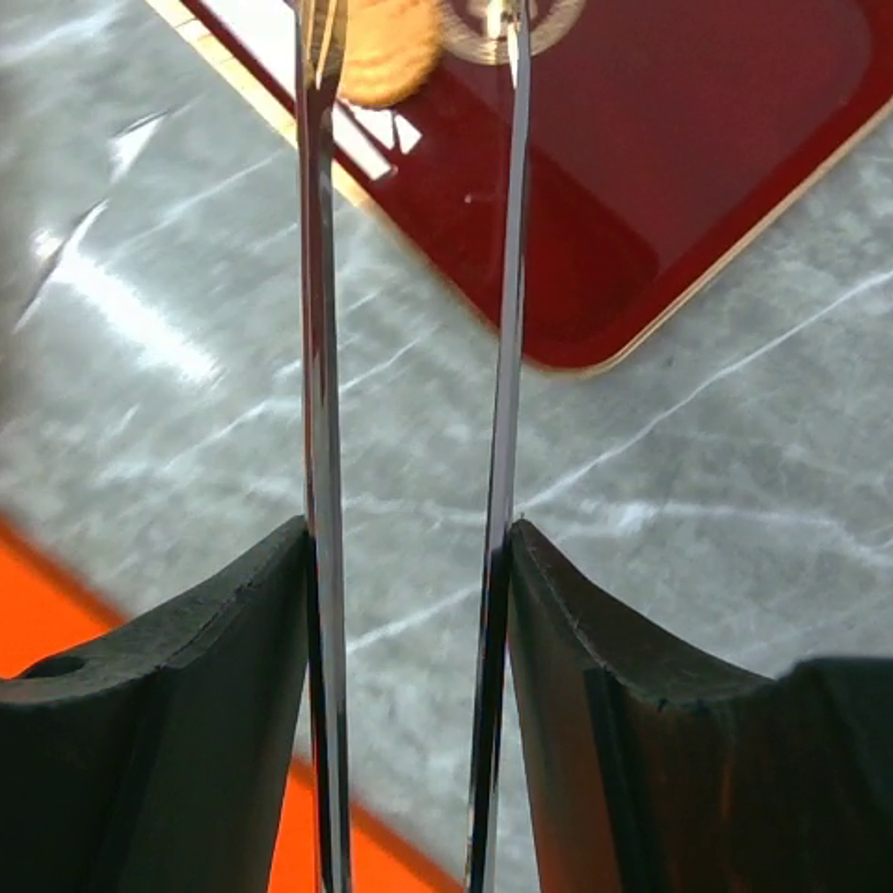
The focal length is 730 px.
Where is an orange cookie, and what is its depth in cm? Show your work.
Pixel: (393, 36)
Edge pixels: (346, 53), (439, 53)
Size in the image = 439 - 346 = 93 px
Actual size ≈ 3.0 cm
Depth = focal length × actual size / size in the image = 730 × 3.0 / 93 = 23.5 cm
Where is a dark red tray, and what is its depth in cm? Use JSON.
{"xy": [687, 116], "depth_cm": 24.6}
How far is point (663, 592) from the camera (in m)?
0.298
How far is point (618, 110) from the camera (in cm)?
24.7
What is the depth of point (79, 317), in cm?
27.9
